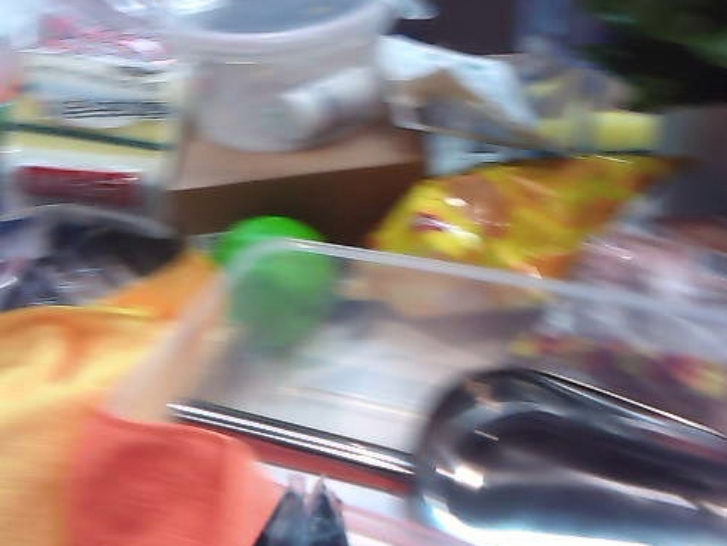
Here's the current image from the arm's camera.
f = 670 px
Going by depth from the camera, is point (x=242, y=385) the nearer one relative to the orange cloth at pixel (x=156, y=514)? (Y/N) N.
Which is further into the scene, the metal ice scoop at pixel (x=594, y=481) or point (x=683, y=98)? point (x=683, y=98)
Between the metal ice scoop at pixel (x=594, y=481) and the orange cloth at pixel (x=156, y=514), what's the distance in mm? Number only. 182
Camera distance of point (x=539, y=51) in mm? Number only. 482
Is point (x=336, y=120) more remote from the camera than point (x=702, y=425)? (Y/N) Y.
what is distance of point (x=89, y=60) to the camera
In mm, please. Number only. 470
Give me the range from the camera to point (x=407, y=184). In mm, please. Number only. 443
